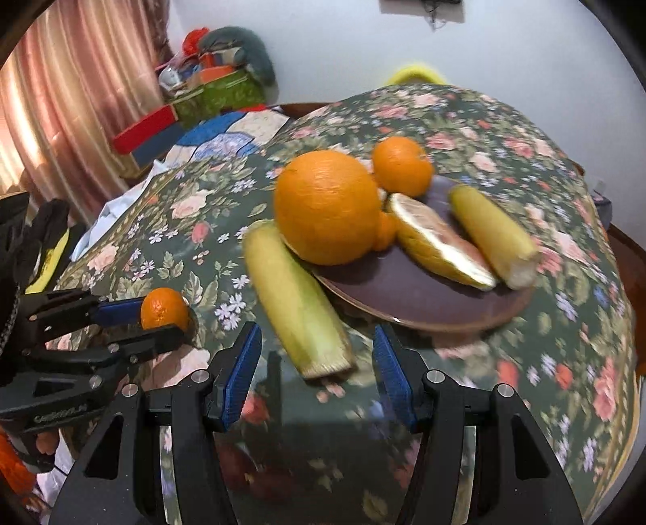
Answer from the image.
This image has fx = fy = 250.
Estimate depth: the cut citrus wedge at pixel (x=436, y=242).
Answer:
14.7 centimetres
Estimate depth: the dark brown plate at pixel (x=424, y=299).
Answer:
14.3 centimetres
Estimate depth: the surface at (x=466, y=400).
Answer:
6.3 centimetres
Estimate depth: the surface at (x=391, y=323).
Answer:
14.7 centimetres
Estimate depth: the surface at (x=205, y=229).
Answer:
21.2 centimetres
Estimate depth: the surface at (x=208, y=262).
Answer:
19.2 centimetres
